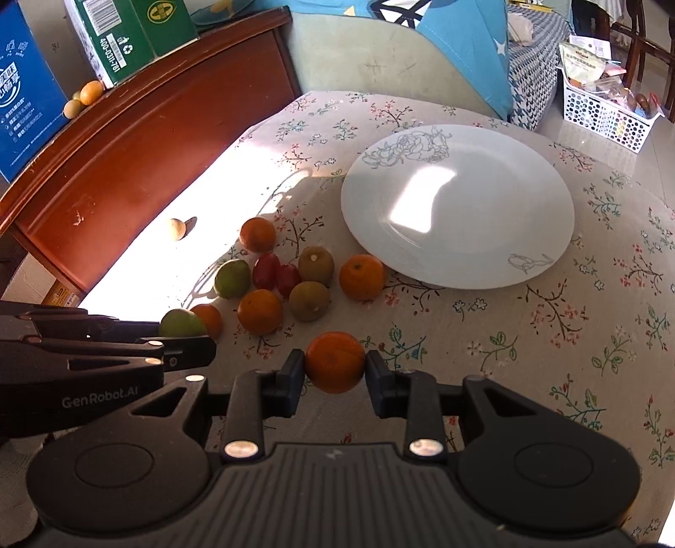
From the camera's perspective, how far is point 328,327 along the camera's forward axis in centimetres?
21.6

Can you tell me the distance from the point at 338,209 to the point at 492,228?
136 millimetres

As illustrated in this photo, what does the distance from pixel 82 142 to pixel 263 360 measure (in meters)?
0.30

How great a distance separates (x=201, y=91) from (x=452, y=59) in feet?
1.02

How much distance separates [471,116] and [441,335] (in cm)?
27.5

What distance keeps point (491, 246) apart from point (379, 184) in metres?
0.11

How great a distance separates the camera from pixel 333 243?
260mm

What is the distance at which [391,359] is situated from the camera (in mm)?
193

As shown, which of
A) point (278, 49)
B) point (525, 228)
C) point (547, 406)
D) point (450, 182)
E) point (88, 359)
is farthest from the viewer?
point (278, 49)

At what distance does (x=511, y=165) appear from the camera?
9.93 inches

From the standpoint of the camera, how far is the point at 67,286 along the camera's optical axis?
299 mm

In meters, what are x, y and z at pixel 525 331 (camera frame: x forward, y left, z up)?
(0.180, -0.129, -0.032)

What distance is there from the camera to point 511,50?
39.0 centimetres

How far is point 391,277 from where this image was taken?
22.8 centimetres

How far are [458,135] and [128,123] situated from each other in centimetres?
37.0

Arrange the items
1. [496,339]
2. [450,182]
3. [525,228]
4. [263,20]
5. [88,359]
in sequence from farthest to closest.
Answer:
[263,20] > [450,182] > [525,228] > [496,339] > [88,359]

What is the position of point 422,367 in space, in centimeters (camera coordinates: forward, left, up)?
(18.5, -5.6, -5.2)

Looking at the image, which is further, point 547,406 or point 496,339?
point 496,339

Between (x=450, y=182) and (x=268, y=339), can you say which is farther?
(x=450, y=182)

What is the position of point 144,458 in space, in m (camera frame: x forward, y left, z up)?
(0.047, 0.037, -0.035)

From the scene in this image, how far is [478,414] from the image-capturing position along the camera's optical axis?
0.07 metres

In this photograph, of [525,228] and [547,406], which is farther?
[525,228]

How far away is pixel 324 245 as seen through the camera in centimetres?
26.2
